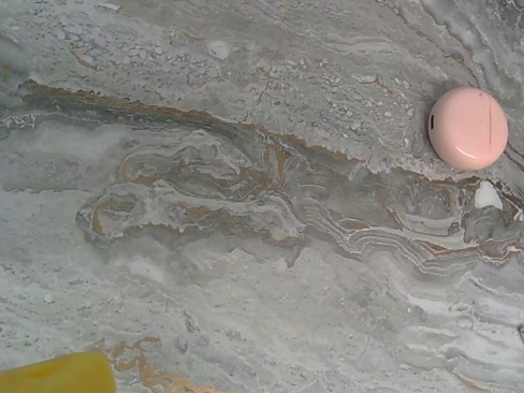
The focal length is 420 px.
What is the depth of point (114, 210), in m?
0.190
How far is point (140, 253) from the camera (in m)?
0.191
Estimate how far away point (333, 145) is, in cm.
23.1
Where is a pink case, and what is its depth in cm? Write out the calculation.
Location: (468, 128)
Endpoints: (468, 87), (468, 170)
Apparent size = 170 - 87 = 83 px
Physical size ≈ 4.8 cm
Depth = focal length · physical size / apparent size = 420 · 4.8 / 83 = 24.3 cm
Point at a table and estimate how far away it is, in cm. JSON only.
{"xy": [235, 281], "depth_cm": 20.4}
